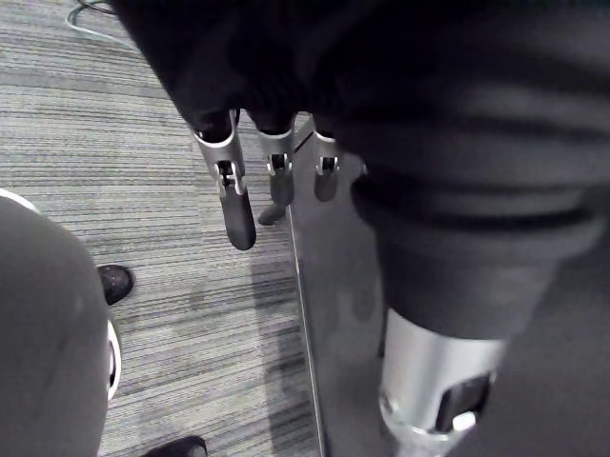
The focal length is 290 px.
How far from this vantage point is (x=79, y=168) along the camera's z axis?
0.504m

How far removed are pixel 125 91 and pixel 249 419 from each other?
2.233 feet

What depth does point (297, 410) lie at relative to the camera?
2.092ft

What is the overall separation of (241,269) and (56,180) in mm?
346

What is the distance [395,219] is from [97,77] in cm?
68.6

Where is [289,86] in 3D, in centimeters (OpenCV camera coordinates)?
(-0.7, -4.3, 8.2)

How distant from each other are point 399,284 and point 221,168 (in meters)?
0.094

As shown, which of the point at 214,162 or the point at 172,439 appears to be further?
the point at 172,439

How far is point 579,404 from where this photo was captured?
0.149 meters

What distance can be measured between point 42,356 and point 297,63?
0.164m

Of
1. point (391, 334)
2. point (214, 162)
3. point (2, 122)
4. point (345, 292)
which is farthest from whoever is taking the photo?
point (2, 122)

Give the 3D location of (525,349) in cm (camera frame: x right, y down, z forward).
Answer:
(12.2, 6.4, 16.9)

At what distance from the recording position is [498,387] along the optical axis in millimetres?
186

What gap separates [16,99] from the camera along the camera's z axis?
479 millimetres

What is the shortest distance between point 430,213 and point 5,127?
691 mm

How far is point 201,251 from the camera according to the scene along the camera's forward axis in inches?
22.62

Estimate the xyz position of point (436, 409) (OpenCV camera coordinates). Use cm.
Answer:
(3.4, 4.7, 8.1)

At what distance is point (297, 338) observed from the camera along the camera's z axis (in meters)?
0.650

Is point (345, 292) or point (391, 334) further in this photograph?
point (345, 292)

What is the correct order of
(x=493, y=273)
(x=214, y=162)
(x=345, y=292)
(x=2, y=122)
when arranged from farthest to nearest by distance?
(x=2, y=122) > (x=345, y=292) > (x=214, y=162) > (x=493, y=273)

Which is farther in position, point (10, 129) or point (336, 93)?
point (10, 129)

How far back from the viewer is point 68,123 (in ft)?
1.657

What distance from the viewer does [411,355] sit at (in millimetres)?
79
